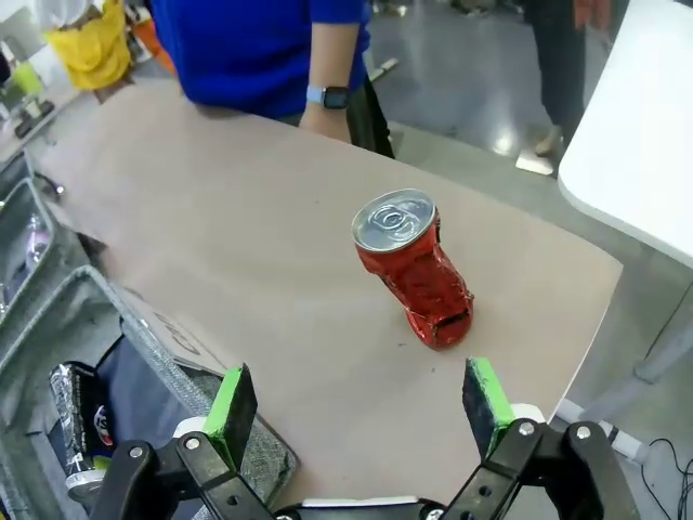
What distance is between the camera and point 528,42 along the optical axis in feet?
6.915

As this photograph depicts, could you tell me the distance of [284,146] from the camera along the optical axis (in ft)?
1.618

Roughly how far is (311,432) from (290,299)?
0.124 m

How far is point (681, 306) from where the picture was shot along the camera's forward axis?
0.998 m

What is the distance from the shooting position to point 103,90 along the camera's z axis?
1837 mm

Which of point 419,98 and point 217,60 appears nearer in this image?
point 217,60

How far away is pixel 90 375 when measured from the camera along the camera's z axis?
0.313m

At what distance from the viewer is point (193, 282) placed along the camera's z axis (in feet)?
1.292

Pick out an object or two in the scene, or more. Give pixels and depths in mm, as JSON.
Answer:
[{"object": "crushed red can", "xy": [414, 268], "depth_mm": 224}]

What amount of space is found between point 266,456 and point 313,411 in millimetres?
60

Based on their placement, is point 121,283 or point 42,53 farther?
point 42,53

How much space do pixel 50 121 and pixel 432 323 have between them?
221.3cm

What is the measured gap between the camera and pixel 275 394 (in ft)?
0.992

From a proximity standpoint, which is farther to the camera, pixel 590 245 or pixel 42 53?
pixel 42 53

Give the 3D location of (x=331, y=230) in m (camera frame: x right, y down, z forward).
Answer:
(-0.016, -0.038, 0.389)

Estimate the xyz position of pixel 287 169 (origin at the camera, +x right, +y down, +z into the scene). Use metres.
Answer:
(-0.073, -0.120, 0.463)

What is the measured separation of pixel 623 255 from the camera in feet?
3.837

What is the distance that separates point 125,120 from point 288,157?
0.523 m
